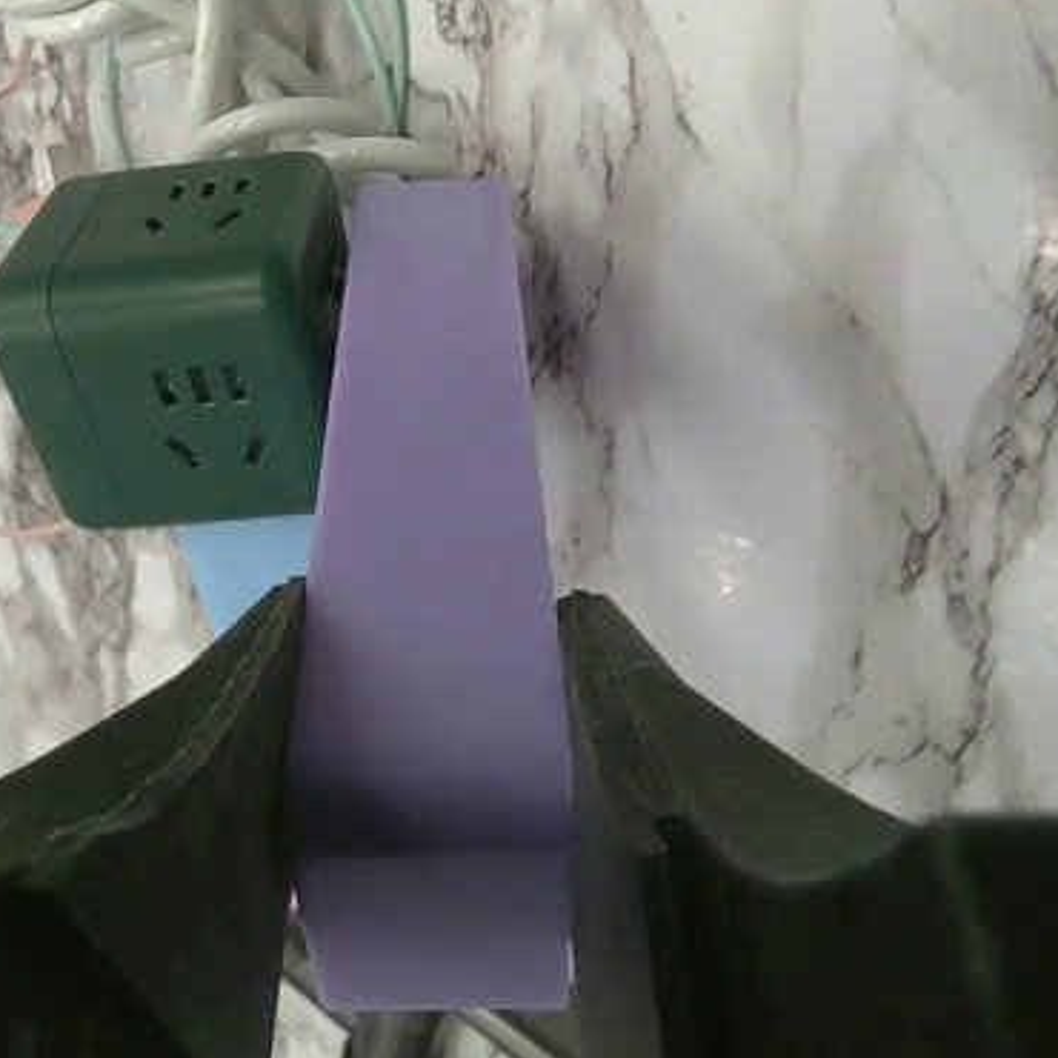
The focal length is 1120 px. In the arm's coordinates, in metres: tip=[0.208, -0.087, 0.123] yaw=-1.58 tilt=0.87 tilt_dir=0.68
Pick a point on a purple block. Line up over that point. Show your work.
Purple block: at (427, 784)
Spot straight below the gripper: (784, 469)
Gap right in the picture ≈ 0.019 m (measured in the arm's xy plane; from this camera angle, the point appears left of the landing spot)
Gap up in the picture ≈ -0.005 m
Picture right, in the arm's axes = (cos(yaw), sin(yaw)) = (cos(-1.58), sin(-1.58)) = (-0.009, -1.000)
Picture up, in the arm's axes = (-sin(yaw), cos(yaw)) = (1.000, -0.009)
Move = gap right × picture right + gap up × picture up = 0.019 × (-0.009, -1.000) + (-0.005) × (1.000, -0.009) = (-0.005, -0.019) m
Target = tip + move = (0.208, -0.087) + (-0.005, -0.019) = (0.203, -0.106) m
Length of the move = √((-0.005)² + (-0.019)²) = 0.01965 m
Lined up before moving (within 0.02 m)? 0.01965 < 0.02, so yes
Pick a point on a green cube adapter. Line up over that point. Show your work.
Green cube adapter: at (161, 304)
Spot straight below the gripper: (784, 469)
Gap right in the picture ≈ -0.070 m
Gap up in the picture ≈ 0.037 m
Picture right, in the arm's axes = (cos(yaw), sin(yaw)) = (cos(-1.58), sin(-1.58)) = (-0.009, -1.000)
Picture up, in the arm's axes = (-sin(yaw), cos(yaw)) = (1.000, -0.009)
Move = gap right × picture right + gap up × picture up = -0.070 × (-0.009, -1.000) + 0.037 × (1.000, -0.009) = (0.038, 0.070) m
Target = tip + move = (0.208, -0.087) + (0.038, 0.070) = (0.246, -0.017) m
Length of the move = √(0.038² + 0.070²) = 0.080 m
Lined up before moving (within 0.02 m)? 0.080 ≥ 0.02, so no
